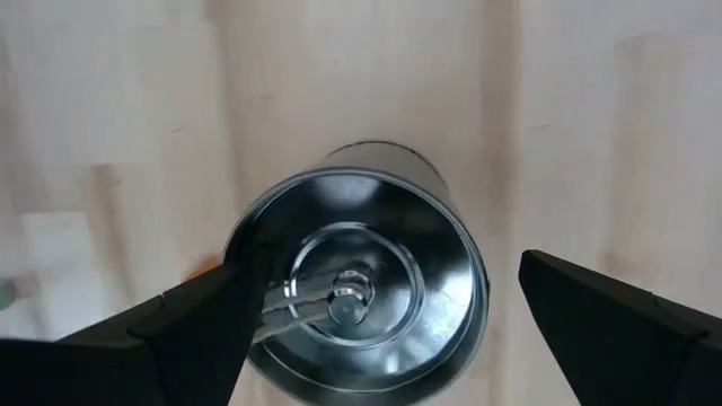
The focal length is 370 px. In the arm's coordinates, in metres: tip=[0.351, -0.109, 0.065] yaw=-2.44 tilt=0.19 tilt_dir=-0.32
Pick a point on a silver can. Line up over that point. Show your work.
Silver can: pixel (357, 220)
Going straight down, the gripper lands at: (397, 270)
Error right in the picture: about -0.012 m
Error up in the picture: about 0.015 m
Picture right, in the arm's axes = (cos(yaw), sin(yaw)) = (cos(-2.44), sin(-2.44)) = (-0.764, -0.645)
Picture up, in the arm's axes = (-sin(yaw), cos(yaw)) = (0.645, -0.764)
Move = error right * picture right + error up * picture up = -0.012 * (-0.764, -0.645) + 0.015 * (0.645, -0.764) = (0.019, -0.004) m
Target = tip + move = (0.351, -0.109) + (0.019, -0.004) = (0.370, -0.113) m
Distance to move = sqrt(0.019^2 + (-0.004)^2) = 0.019 m
Lined up already (within 0.02 m)? 0.019 < 0.02, so yes
